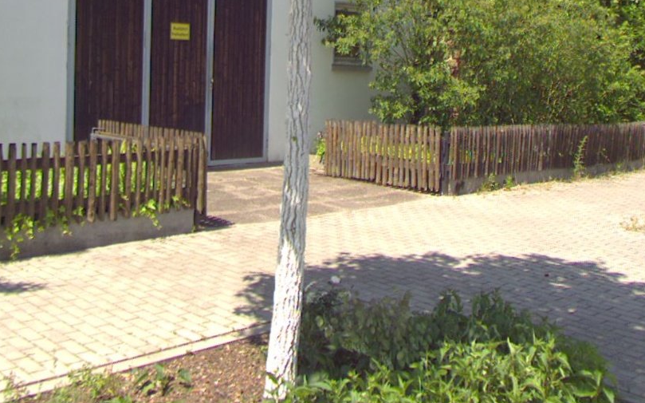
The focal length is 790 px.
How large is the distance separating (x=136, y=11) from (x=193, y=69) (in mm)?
1128

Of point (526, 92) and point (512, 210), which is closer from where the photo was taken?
point (512, 210)

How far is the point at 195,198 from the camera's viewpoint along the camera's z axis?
8.42 meters

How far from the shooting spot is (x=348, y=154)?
10.6m

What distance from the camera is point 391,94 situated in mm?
11265

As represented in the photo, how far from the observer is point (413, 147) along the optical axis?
10.7 metres

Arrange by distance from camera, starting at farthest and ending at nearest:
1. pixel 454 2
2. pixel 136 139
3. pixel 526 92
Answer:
pixel 526 92, pixel 454 2, pixel 136 139

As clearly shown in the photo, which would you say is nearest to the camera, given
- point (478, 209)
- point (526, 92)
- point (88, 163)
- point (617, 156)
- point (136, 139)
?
point (88, 163)

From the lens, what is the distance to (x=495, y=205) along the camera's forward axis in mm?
9090

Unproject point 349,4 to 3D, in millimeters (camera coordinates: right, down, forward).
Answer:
(427, -2976, 12286)

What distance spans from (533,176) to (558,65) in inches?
62.5

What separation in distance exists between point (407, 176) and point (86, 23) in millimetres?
4351

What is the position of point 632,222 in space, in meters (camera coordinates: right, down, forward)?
(3.10, 0.17, 8.48)

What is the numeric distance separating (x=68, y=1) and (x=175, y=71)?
172 cm

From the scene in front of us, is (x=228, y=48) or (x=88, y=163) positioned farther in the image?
(x=228, y=48)

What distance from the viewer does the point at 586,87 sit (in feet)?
40.6

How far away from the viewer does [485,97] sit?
10.7 metres

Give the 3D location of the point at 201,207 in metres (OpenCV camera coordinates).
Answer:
(-1.22, 0.06, 7.95)

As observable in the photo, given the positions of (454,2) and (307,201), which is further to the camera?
(454,2)

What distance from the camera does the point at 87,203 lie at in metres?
6.08

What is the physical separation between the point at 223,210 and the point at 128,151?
1380 millimetres

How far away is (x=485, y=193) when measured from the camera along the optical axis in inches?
395

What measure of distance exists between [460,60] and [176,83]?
386cm
